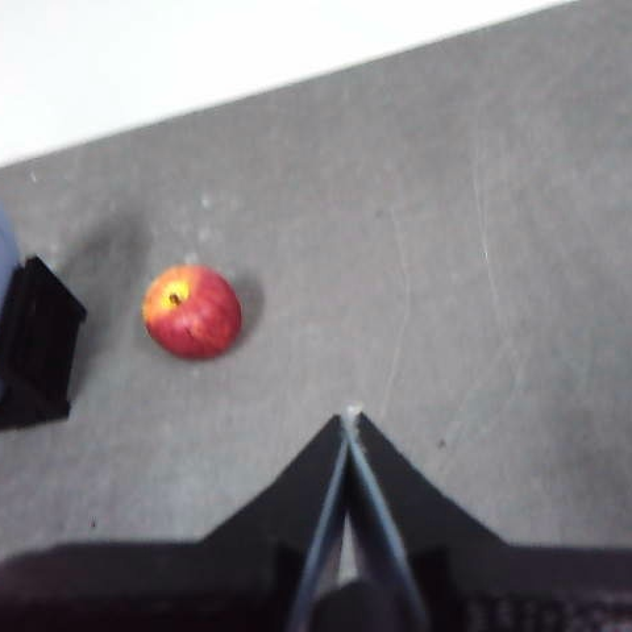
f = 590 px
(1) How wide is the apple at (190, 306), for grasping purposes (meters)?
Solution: Maybe 0.073 meters.
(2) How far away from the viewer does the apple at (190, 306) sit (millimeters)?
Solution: The depth is 446 millimeters.
